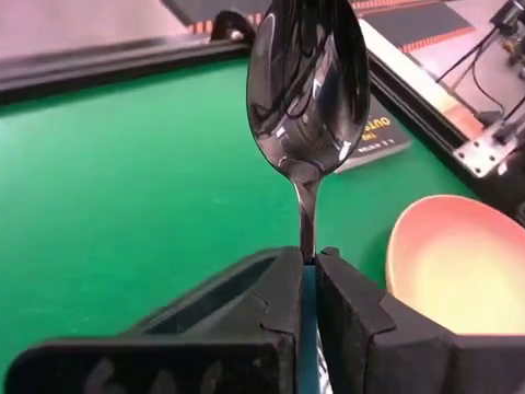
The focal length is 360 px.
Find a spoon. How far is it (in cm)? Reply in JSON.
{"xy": [307, 82], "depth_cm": 10.7}
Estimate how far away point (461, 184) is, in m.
0.483
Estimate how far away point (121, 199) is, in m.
0.316
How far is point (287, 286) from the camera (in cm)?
7.6
